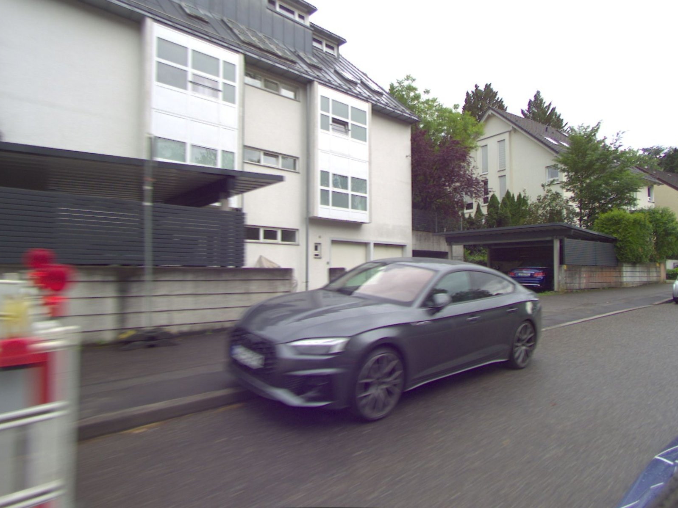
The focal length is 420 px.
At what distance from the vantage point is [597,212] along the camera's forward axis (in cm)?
2304

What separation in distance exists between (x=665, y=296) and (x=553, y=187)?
13.0 m

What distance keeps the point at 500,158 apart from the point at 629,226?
17065mm

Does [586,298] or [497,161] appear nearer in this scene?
[586,298]

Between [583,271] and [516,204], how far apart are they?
47.2ft

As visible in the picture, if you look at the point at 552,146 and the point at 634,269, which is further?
the point at 552,146

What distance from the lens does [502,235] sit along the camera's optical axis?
1871 centimetres

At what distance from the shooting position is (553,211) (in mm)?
25062

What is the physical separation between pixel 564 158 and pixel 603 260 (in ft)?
27.3

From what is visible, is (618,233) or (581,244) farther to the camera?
(618,233)

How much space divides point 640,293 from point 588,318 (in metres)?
7.58

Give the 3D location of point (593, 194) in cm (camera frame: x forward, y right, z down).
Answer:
(2246, 1429, -311)

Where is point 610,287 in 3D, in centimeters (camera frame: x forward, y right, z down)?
(1749, 1182, 134)

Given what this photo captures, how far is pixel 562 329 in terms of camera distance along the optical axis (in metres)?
8.51

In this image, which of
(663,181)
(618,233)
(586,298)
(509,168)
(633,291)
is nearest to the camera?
(586,298)

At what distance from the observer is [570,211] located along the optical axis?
78.6 feet

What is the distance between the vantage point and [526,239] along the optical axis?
59.0 ft

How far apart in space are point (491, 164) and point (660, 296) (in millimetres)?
22010

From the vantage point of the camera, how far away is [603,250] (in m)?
18.0

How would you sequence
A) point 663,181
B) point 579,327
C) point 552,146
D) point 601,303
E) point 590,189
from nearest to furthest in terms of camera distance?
1. point 579,327
2. point 601,303
3. point 590,189
4. point 552,146
5. point 663,181

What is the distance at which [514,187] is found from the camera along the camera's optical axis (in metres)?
32.4

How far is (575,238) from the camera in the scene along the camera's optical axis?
16.6 metres

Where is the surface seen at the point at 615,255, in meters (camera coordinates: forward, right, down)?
(18.79, 12.96, 0.03)
